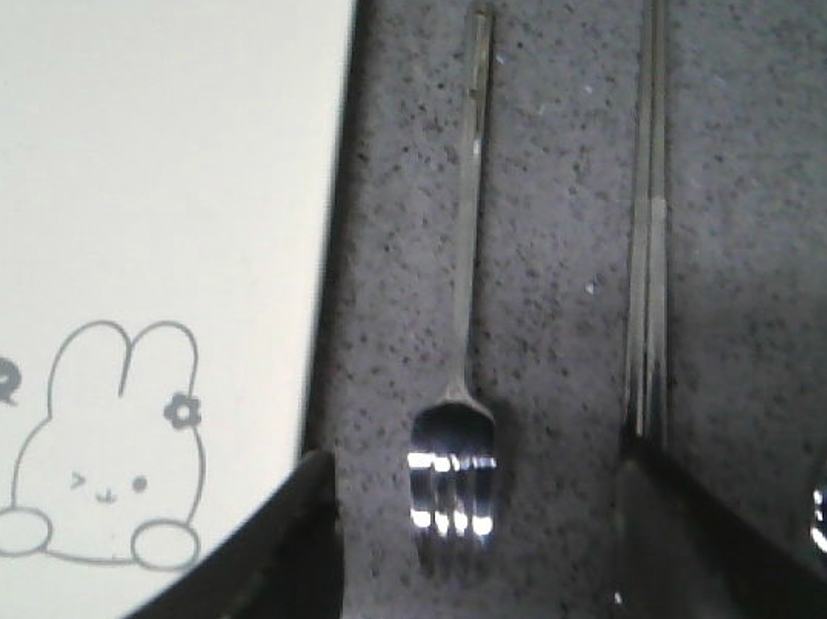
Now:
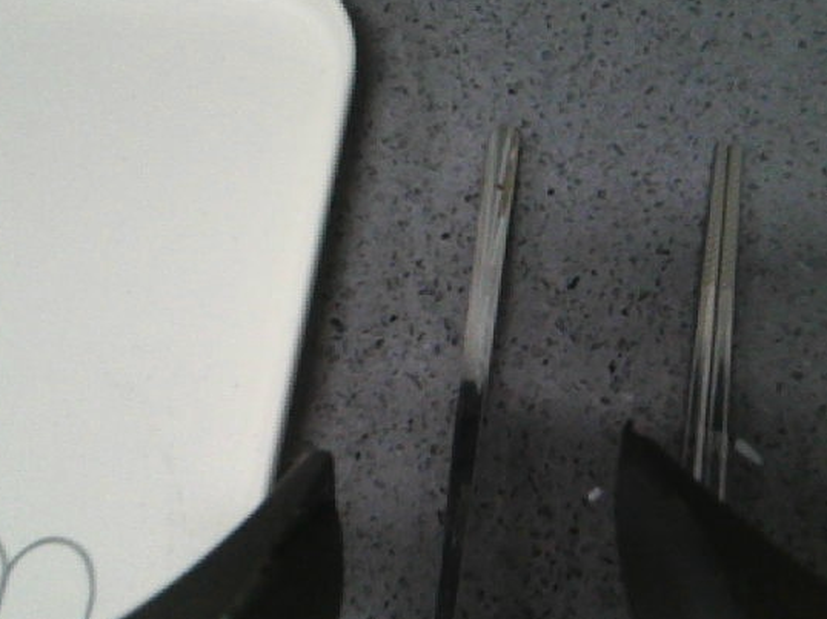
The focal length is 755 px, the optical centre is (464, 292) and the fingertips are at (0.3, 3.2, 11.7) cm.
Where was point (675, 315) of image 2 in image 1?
[622, 124]
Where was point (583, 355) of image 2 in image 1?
[553, 161]
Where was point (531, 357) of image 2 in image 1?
[513, 165]
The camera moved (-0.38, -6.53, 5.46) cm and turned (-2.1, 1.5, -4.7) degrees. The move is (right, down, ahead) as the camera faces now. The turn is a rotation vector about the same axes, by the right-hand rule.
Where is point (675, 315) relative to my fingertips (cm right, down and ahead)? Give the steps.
In image 1: (622, 124)
Lens distortion: small
Corrected for the turn = (622, 124) rotated by (2.1, -1.5, 4.7) degrees = (617, 109)
Shift in y = 109 - 315 = -206 px
Pixels from centre = 109 - 292 = -183 px
Depth = (focal length * move down - pixels from centre * move ahead) / shift = (755 * (-6.53) - (-183) * 5.46) / (-206) = (-4930.15 - (-999.18)) / (-206) = -3930.97 / (-206) = 19.1 cm
Right of the camera = (x - centre x) * depth / focal length = (675 - 464) * 19.1 / 755 = 5.3 cm
Down from the camera = (y - centre y) * depth / focal length = (315 - 292) * 19.1 / 755 = 0.6 cm
Offset = (right, down, depth) - fingertips = (5.3, 0.6, 19.1) - (0.3, 3.2, 11.7) = (5.0, -2.6, 7.4) cm
Between the fingers? no
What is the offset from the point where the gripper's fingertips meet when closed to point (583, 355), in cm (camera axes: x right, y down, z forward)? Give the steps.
In image 1: (553, 161)
Lens distortion: small
Corrected for the turn = (553, 161) rotated by (2.1, -1.5, 4.7) degrees = (545, 140)
Shift in y = 140 - 355 = -215 px
Pixels from centre = 140 - 292 = -152 px
Depth = (focal length * move down - pixels from centre * move ahead) / shift = (755 * (-6.53) - (-152) * 5.46) / (-215) = (-4930.15 - (-829.92)) / (-215) = -4100.23 / (-215) = 19.1 cm
Right of the camera = (x - centre x) * depth / focal length = (583 - 464) * 19.1 / 755 = 3.0 cm
Down from the camera = (y - centre y) * depth / focal length = (355 - 292) * 19.1 / 755 = 1.6 cm
Offset = (right, down, depth) - fingertips = (3.0, 1.6, 19.1) - (0.3, 3.2, 11.7) = (2.7, -1.6, 7.4) cm
Between the fingers? no
